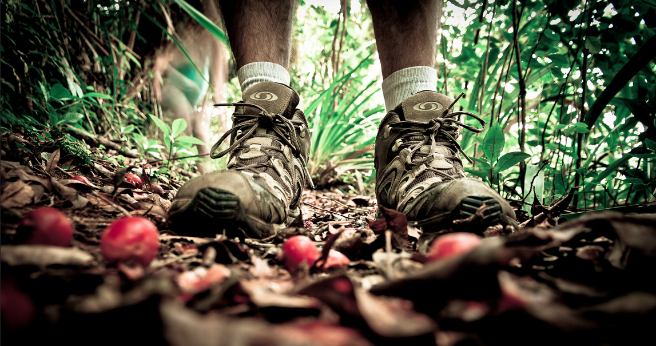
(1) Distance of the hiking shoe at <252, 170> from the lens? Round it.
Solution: About 18 inches
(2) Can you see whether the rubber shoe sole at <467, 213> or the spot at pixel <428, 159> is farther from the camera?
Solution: The spot at pixel <428, 159>
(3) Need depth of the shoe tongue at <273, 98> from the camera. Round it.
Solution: About 20 inches
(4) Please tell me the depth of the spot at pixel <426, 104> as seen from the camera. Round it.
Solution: About 20 inches
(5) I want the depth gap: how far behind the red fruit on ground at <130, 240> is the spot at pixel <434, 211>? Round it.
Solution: About 5 inches
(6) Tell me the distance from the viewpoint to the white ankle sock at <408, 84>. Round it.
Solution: About 23 inches
